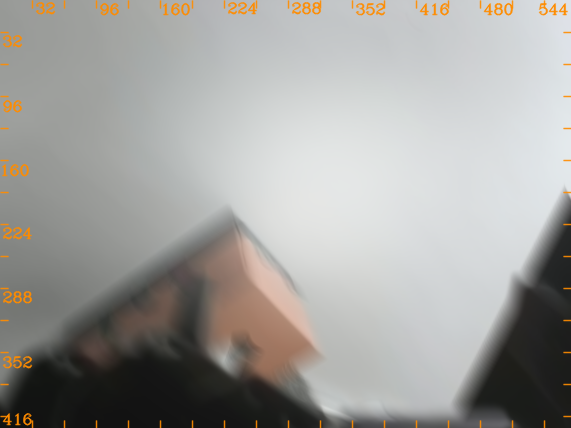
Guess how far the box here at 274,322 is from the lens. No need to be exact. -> 51 centimetres.
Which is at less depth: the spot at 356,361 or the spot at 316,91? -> The spot at 316,91.
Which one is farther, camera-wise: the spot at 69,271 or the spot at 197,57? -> The spot at 69,271.
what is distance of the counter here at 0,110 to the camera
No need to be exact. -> 48 centimetres.
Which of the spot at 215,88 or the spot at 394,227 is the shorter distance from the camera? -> The spot at 215,88.
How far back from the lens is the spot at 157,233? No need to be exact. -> 58 centimetres.
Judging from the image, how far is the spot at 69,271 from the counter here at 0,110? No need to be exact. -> 18 centimetres.
